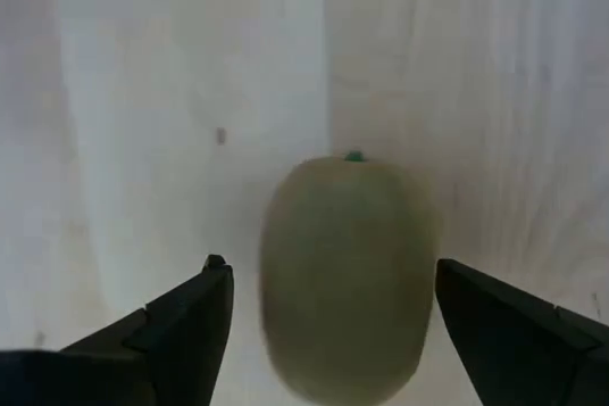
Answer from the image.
1. Please say distance from gripper finger tip until the kiwi located at [349, 280].
About 14 millimeters.
